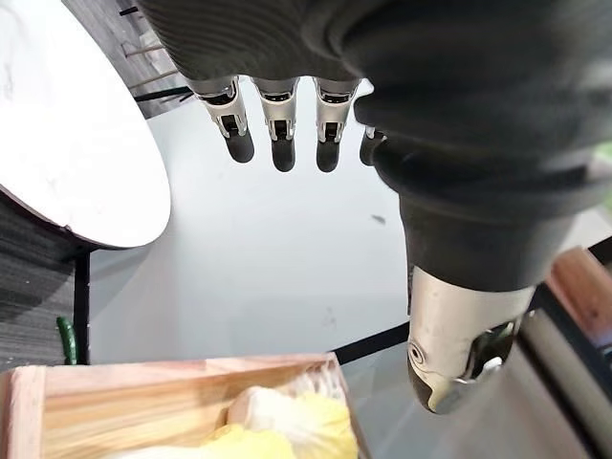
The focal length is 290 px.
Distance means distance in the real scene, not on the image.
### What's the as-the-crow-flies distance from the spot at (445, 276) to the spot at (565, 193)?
3.6 cm.

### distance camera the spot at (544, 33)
4.2 cm.

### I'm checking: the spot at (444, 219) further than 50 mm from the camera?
Yes.

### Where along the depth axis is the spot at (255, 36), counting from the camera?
7.3 cm.

